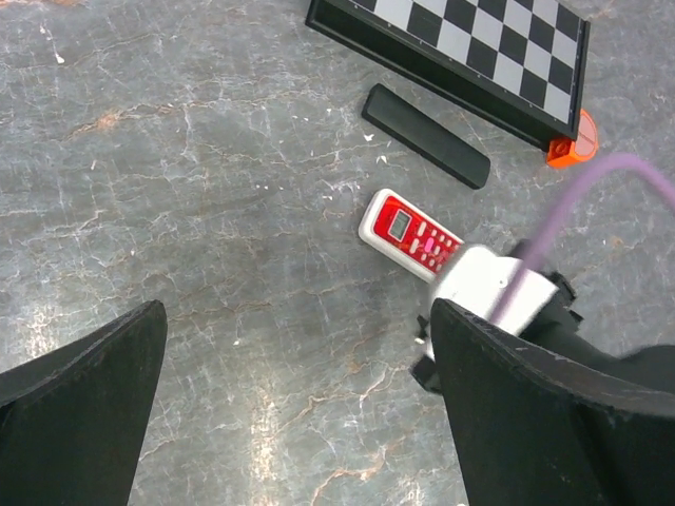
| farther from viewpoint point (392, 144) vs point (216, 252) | point (392, 144) |
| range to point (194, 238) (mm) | 356 |
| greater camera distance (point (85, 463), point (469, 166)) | point (469, 166) |
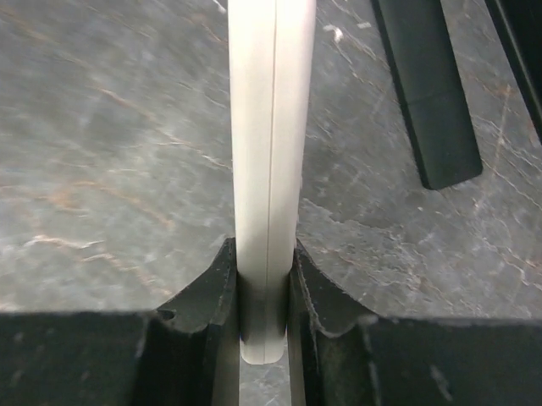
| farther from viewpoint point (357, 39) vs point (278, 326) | point (357, 39) |
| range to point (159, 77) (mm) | 222 |
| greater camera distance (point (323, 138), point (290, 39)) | point (323, 138) |
